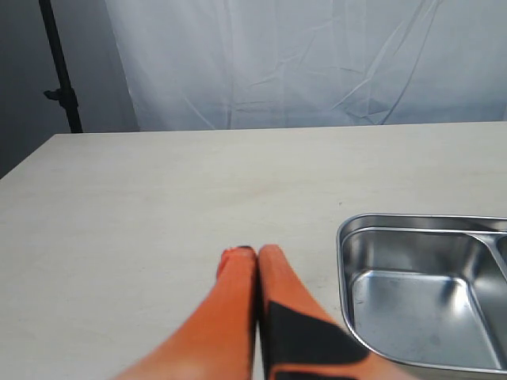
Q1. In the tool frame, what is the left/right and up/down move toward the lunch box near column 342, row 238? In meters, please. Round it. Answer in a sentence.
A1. You'd move 0.08 metres to the right and 0.10 metres down.

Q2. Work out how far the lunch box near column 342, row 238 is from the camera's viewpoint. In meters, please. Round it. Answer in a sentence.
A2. It's about 0.34 metres away.

